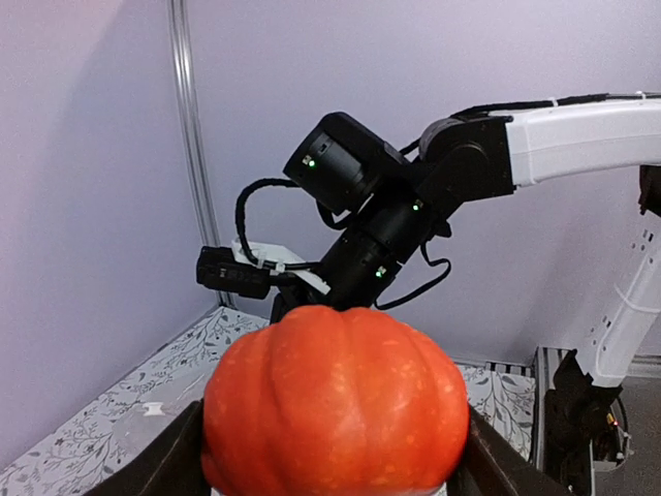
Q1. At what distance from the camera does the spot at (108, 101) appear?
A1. around 53.1 cm

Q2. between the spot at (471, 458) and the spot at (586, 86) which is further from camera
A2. the spot at (586, 86)

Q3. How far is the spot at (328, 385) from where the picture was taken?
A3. around 6.6 cm

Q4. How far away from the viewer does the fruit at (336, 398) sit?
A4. around 6.5 cm

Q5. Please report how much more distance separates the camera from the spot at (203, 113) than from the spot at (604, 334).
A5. around 41.1 cm

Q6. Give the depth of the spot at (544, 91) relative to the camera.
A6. around 42.1 cm

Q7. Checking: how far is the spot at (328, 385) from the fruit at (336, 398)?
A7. around 0.3 cm

